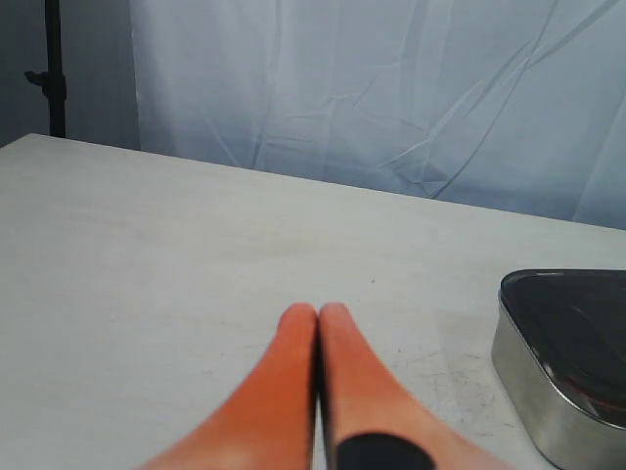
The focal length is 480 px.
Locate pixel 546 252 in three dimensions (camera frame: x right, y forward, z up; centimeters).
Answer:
(29.2, 60.6, -4.9)

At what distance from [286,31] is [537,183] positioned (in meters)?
0.44

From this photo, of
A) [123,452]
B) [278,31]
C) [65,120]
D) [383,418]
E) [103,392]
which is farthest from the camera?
[65,120]

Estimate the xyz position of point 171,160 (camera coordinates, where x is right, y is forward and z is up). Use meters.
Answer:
(-0.201, 0.693, 0.076)

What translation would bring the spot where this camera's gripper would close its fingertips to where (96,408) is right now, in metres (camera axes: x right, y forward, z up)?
(-0.143, 0.200, -0.096)

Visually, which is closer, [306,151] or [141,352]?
[141,352]

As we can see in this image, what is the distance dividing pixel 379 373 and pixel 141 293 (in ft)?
1.25

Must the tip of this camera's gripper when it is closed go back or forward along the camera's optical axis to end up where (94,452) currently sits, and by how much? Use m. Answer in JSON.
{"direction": "forward", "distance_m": 0.174}

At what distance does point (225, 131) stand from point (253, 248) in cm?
29.6

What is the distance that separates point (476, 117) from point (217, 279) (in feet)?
1.50

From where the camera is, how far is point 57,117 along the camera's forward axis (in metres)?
0.73

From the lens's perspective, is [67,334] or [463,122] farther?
[463,122]

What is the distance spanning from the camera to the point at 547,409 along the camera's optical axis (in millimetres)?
325

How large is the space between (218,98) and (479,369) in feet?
1.73

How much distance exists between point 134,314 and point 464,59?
53.4 centimetres

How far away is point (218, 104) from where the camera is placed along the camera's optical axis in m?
0.73

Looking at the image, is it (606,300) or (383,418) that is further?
(606,300)

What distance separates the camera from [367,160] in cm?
74.9

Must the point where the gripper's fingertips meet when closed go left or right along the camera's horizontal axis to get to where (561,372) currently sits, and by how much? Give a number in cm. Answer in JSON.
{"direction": "right", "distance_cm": 16.0}

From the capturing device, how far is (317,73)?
2.287 feet

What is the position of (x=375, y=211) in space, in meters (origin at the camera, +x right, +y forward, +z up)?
(0.084, 0.637, 0.003)

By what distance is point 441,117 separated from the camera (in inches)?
27.87

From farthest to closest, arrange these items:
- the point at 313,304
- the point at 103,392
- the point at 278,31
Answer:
the point at 278,31 > the point at 313,304 > the point at 103,392

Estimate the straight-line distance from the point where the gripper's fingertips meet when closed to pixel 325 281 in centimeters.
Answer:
36.3

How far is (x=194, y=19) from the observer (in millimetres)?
681

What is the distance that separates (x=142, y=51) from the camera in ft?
2.33

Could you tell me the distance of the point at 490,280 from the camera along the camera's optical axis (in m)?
0.53
